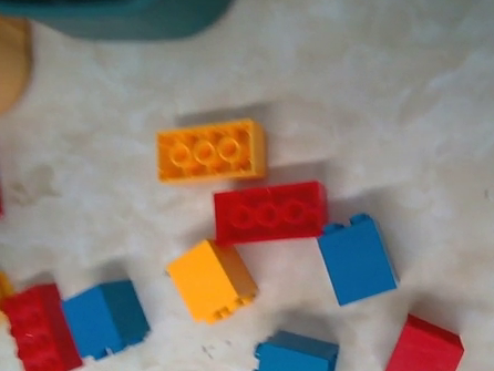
- In top-left-origin pixel coordinates, is the y of the blue brick at (352, 249) minus the y of the long red lego at (424, 362) negative or positive?
a) positive
b) negative
- b)
- In the camera image, which way should you move to go from the long red lego at (424, 362) toward the yellow brick at (213, 279), left or right?
a) left
b) right
- a)
- If a tool sweeps the long red lego at (424, 362) rightward in the camera image, does the long red lego at (424, 362) get closer to the yellow brick at (213, 279)?
a) no
b) yes
- a)
